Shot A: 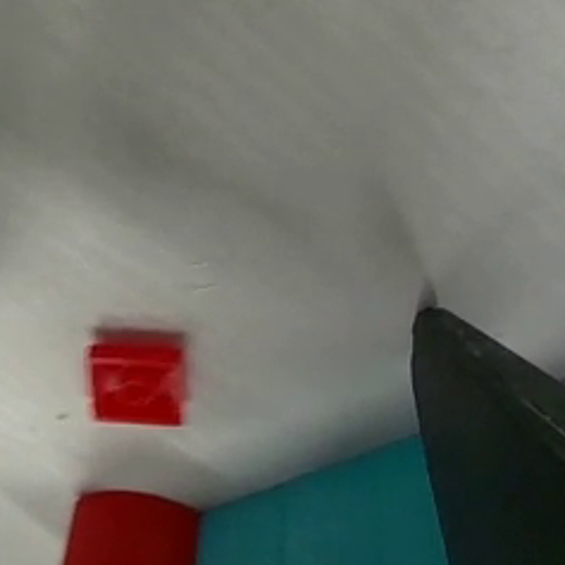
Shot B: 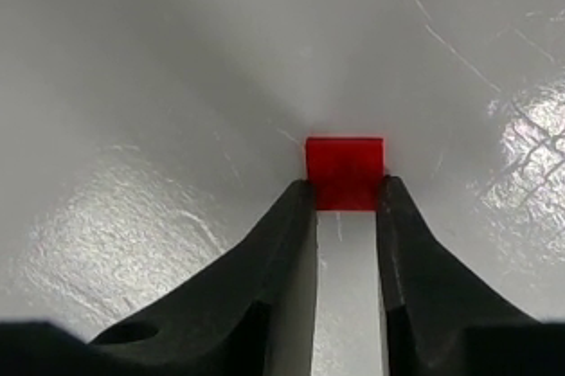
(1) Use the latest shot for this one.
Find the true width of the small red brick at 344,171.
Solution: 0.016 metres
